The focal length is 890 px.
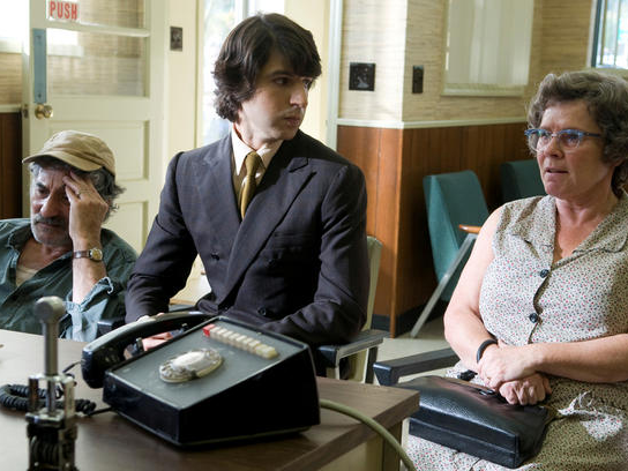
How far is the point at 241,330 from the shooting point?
3.79 feet

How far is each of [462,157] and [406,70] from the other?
3.04 ft

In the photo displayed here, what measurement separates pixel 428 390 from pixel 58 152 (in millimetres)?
1186

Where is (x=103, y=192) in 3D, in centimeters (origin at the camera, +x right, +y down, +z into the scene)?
(-59, -12, 248)

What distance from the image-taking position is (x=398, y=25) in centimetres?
439

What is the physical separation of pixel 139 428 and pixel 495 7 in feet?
15.5

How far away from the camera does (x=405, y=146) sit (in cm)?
447

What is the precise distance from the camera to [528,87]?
6.04m

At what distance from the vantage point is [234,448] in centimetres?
104

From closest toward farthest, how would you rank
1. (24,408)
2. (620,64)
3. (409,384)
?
1. (24,408)
2. (409,384)
3. (620,64)

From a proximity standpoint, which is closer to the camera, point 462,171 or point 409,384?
point 409,384

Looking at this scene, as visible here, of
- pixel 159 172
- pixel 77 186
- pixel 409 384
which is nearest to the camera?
pixel 409 384

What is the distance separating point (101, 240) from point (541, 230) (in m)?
1.19

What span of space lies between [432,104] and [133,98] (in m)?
1.59

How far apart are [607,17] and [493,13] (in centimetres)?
117

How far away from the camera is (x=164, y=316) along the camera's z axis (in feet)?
4.19

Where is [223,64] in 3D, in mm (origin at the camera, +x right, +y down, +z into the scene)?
(-217, -410, 2122)

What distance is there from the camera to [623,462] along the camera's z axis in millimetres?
1802

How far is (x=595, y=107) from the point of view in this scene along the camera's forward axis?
2027 mm

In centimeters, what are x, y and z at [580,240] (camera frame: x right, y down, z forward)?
(61, 1, 203)

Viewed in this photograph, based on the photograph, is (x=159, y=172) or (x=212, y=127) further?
(x=212, y=127)

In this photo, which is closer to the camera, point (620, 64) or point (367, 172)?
point (367, 172)

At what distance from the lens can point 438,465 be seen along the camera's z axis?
185 cm
